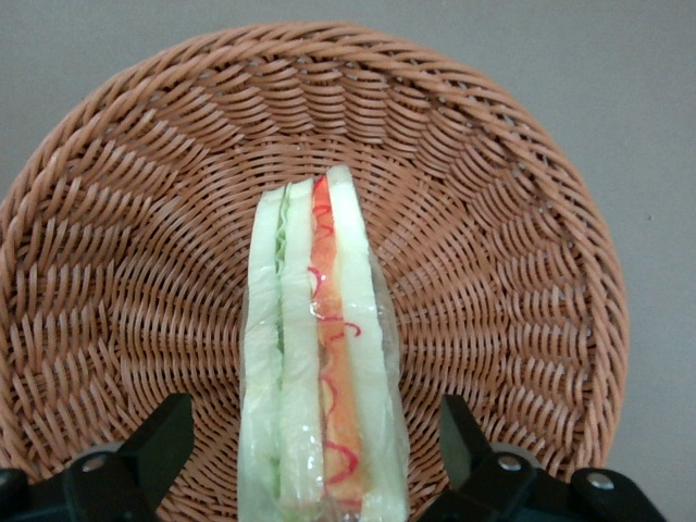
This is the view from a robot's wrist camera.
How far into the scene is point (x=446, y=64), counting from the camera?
173 millimetres
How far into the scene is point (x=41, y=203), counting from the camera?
185 millimetres
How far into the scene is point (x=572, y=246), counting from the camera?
188 millimetres
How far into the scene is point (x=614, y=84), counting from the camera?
231 millimetres
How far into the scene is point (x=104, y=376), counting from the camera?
230 millimetres
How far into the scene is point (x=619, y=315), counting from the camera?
184 millimetres
